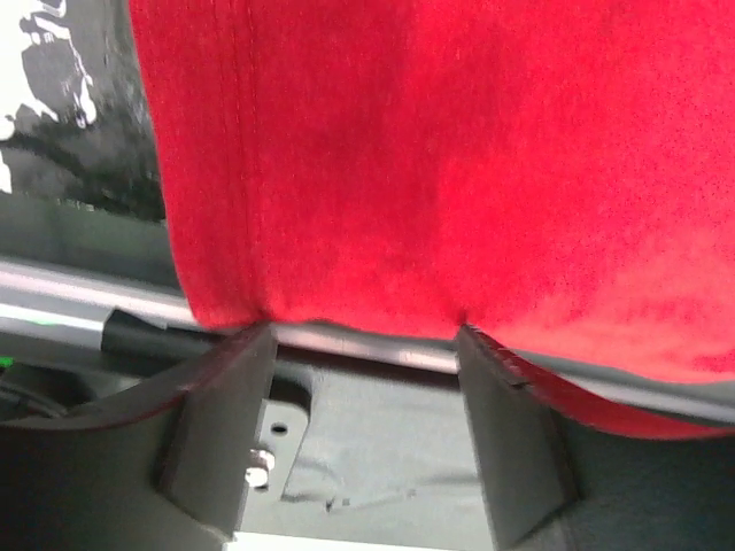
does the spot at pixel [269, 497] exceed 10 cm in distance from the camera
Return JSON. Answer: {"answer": true}
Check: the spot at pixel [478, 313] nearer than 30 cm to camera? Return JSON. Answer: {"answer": true}
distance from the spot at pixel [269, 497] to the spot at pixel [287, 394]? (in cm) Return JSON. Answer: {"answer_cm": 7.0}
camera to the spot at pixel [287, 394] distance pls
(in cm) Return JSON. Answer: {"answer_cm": 15.9}
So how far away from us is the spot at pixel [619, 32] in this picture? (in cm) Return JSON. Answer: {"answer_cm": 9.7}
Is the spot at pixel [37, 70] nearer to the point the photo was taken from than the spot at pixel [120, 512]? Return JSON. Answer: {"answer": false}
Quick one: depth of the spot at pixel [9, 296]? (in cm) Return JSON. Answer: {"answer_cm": 14.0}
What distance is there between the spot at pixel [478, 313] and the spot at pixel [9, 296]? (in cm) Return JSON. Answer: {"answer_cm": 14.7}
